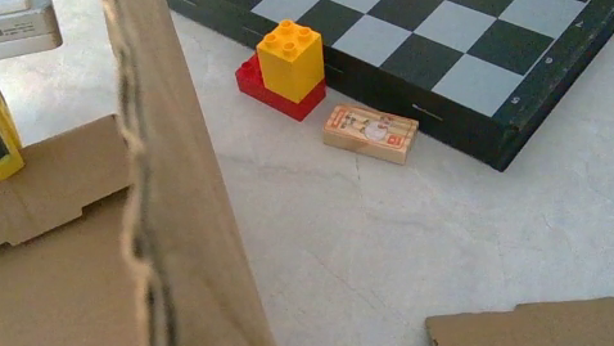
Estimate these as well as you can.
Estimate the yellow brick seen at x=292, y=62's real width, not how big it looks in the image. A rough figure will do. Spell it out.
Five centimetres.

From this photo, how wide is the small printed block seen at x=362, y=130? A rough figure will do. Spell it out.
Three centimetres.

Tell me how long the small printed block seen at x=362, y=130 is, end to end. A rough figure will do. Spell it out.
Six centimetres.

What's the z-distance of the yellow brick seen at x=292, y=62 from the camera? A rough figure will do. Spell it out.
Thirty-three centimetres.

